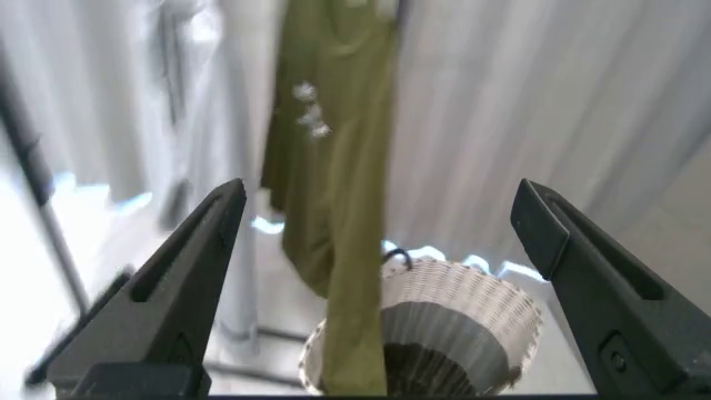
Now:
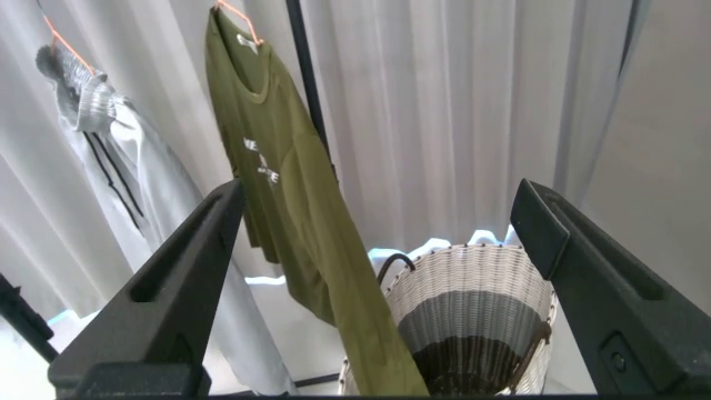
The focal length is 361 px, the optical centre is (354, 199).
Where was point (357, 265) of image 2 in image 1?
[370, 246]
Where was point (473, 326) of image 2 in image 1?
[441, 342]
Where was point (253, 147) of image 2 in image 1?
[310, 93]
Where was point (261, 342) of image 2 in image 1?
[246, 280]
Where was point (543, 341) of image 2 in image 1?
[508, 385]
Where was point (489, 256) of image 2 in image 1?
[484, 285]
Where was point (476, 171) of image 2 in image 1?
[498, 200]
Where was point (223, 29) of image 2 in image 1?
out of view
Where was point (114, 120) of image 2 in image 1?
[201, 12]
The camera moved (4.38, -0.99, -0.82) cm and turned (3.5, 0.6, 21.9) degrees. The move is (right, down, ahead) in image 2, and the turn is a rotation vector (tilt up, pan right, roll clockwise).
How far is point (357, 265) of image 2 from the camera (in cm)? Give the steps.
Same point in image 1: (370, 246)
Lens distortion: small
With the camera's turn undone = (370, 246) rotated by (-3.5, -0.6, -21.9) degrees = (387, 259)
Shift in x = 387 − 357 = 30 px
Pixels from centre = 387 − 354 = 33 px
Depth = (focal length × move right − pixels from centre × move ahead) ÷ shift = (361 × 4.38 − 33 × (-0.82)) ÷ 30 = (1581.18 − (-27.06)) ÷ 30 = 1608.24 ÷ 30 = 53.6 cm
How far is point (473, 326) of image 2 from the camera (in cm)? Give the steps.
Same point in image 1: (441, 342)
Lens distortion: small
With the camera's turn undone = (441, 342) rotated by (-3.5, -0.6, -21.9) degrees = (491, 324)
Shift in x = 491 − 473 = 18 px
Pixels from centre = 491 − 354 = 137 px
Depth = (focal length × move right − pixels from centre × move ahead) ÷ shift = (361 × 4.38 − 137 × (-0.82)) ÷ 18 = (1581.18 − (-112.34)) ÷ 18 = 1693.52 ÷ 18 = 94.1 cm
